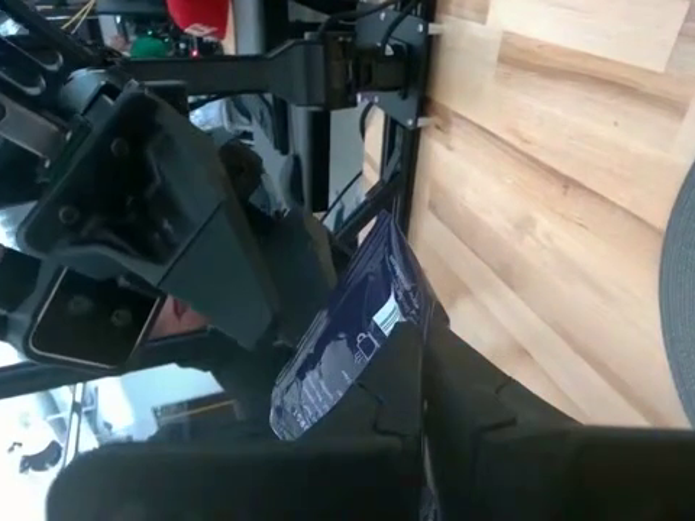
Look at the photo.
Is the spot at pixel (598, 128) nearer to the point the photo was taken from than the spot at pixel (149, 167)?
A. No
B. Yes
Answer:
A. No
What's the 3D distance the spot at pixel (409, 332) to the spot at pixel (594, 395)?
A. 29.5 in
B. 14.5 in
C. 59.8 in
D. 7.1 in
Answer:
B. 14.5 in
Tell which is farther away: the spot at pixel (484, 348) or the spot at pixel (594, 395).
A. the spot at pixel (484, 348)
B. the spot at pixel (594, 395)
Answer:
A. the spot at pixel (484, 348)
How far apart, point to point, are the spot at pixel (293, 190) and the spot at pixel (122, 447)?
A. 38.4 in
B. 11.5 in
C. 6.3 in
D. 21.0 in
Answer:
A. 38.4 in
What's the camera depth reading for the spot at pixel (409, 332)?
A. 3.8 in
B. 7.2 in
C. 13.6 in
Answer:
A. 3.8 in
